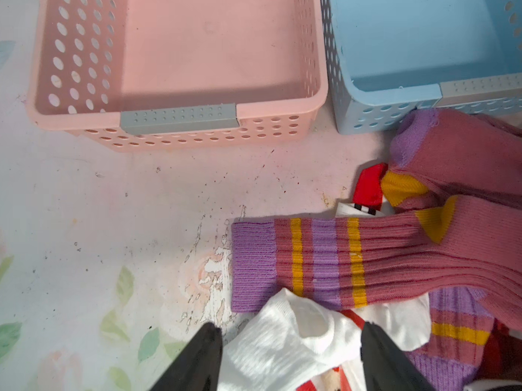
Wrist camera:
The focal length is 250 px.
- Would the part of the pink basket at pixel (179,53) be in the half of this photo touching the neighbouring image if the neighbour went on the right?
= no
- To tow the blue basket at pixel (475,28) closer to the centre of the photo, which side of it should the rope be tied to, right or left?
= left
